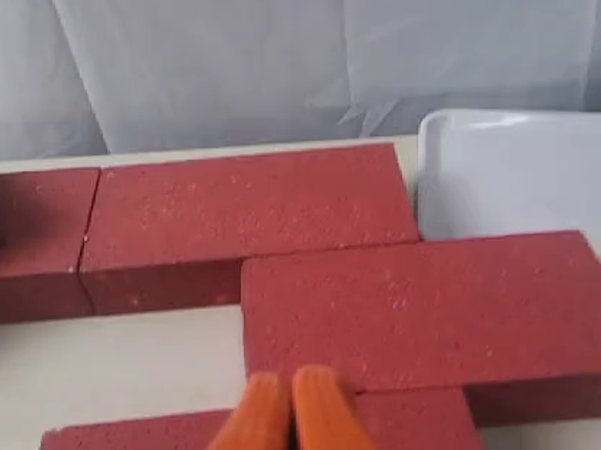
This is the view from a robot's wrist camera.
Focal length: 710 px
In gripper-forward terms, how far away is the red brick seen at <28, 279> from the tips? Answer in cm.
Roughly 35.4 cm.
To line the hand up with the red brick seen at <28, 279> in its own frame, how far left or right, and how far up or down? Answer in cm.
It's 18.2 cm to the left and 13.0 cm down in the gripper's frame.
